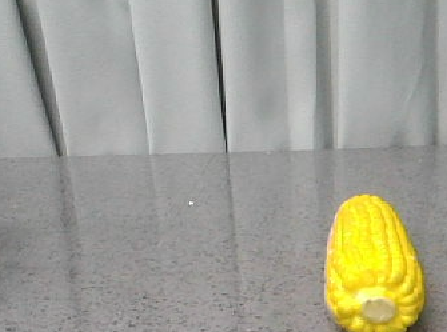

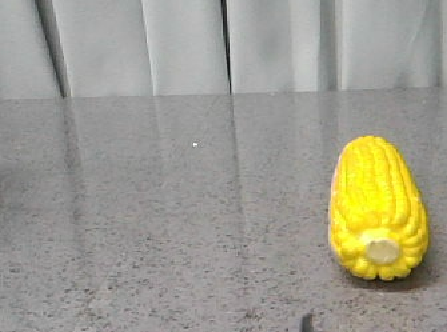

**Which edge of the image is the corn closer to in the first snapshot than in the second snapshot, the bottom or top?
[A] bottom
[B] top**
[A]

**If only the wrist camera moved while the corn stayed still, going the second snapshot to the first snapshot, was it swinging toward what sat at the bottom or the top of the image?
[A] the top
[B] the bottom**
[A]

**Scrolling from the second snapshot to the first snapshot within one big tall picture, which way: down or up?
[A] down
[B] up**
[B]

